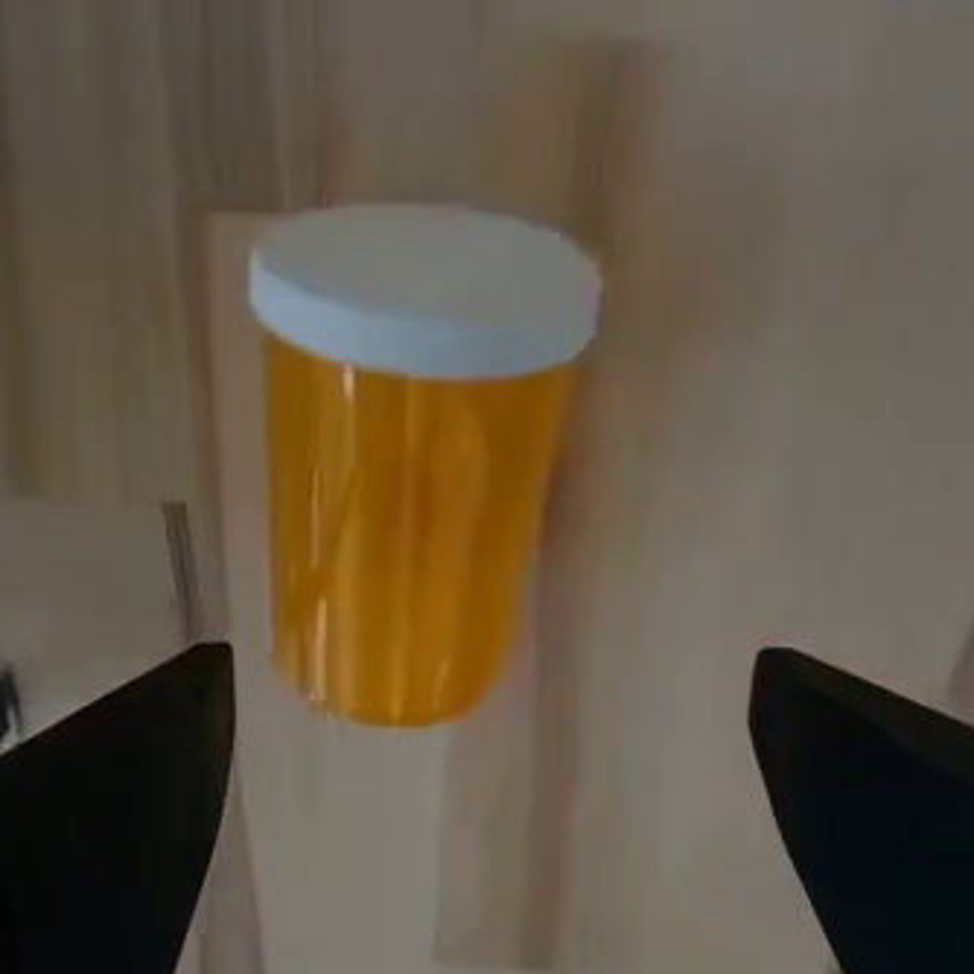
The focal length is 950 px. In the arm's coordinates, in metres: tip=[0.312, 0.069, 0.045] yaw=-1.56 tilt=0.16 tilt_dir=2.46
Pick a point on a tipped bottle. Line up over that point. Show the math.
Tipped bottle: pixel (412, 468)
Going straight down, the gripper lands at: (518, 589)
Error right in the picture ~ -0.013 m
Error up in the picture ~ 0.022 m
Picture right, in the arm's axes = (cos(yaw), sin(yaw)) = (cos(-1.56), sin(-1.56)) = (0.011, -1.000)
Picture up, in the arm's axes = (-sin(yaw), cos(yaw)) = (1.000, 0.011)
Move = error right * picture right + error up * picture up = -0.013 * (0.011, -1.000) + 0.022 * (1.000, 0.011) = (0.022, 0.013) m
New position = tip + move = (0.312, 0.069) + (0.022, 0.013) = (0.334, 0.082) m
Length of the move = sqrt(0.022**2 + 0.013**2) = 0.026 m
Lined up to begin with (within 0.02 m)? 0.026 >= 0.02, so no
